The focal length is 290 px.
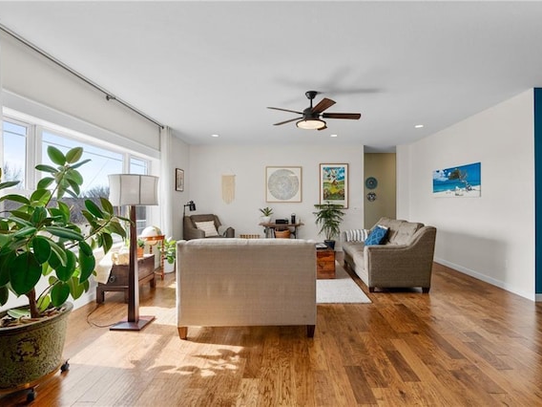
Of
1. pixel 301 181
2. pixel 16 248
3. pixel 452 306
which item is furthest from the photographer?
pixel 301 181

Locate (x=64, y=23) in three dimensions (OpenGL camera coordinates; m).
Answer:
(-1.54, 1.34, -2.25)

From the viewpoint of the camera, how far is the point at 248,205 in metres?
6.81

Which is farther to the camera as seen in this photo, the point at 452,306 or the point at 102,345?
the point at 452,306

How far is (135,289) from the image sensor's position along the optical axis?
2853mm

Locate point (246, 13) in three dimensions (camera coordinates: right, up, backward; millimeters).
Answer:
(-167, 1329, -2056)

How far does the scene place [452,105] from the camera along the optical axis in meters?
3.89

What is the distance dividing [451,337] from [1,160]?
3.88 metres

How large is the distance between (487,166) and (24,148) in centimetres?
559

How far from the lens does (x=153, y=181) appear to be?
285 cm

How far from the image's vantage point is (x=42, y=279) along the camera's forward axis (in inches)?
112

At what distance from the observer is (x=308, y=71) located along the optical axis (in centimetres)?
291

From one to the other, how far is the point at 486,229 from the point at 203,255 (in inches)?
158

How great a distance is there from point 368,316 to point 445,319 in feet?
2.41

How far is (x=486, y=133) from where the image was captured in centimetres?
407

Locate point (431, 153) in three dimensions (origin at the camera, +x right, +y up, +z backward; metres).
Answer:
(3.16, 0.98, -5.59)

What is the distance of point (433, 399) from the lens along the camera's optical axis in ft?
5.51

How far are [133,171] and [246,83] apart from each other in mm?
2521

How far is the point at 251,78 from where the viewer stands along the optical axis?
313 cm

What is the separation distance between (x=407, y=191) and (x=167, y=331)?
5.84 meters

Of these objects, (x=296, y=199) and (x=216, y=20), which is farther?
(x=296, y=199)

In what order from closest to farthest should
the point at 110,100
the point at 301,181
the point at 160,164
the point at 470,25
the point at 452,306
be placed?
the point at 470,25
the point at 452,306
the point at 110,100
the point at 160,164
the point at 301,181

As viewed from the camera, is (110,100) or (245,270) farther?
(110,100)
